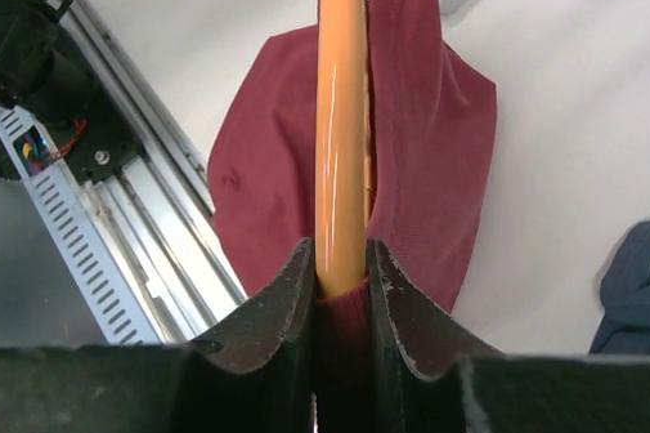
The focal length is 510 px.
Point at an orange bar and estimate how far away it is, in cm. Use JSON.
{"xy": [341, 183], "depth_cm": 11.8}
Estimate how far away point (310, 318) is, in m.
0.094
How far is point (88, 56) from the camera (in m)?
0.531
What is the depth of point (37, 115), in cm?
47.7
